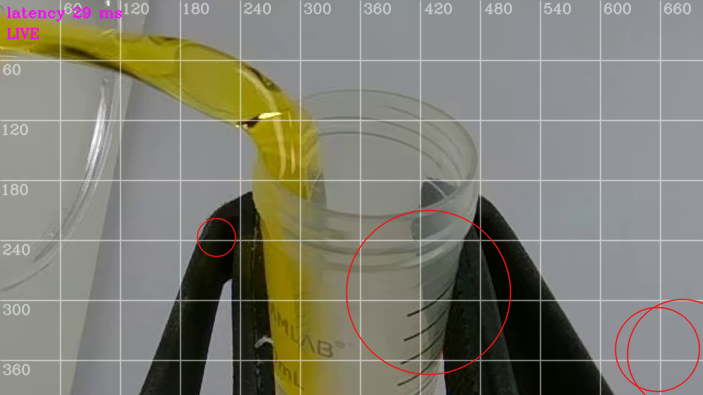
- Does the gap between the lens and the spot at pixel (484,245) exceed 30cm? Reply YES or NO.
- NO
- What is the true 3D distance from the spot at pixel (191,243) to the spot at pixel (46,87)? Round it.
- about 11cm
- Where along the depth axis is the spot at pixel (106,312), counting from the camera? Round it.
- about 37cm
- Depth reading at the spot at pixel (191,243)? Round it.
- about 38cm
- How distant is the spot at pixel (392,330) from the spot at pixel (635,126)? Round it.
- about 31cm
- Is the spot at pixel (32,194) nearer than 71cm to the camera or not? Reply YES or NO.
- YES
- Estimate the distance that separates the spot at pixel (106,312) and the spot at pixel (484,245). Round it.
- about 30cm
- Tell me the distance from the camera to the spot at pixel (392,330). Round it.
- about 11cm
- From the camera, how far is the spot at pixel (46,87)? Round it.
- about 31cm
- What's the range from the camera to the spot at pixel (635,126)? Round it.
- about 38cm
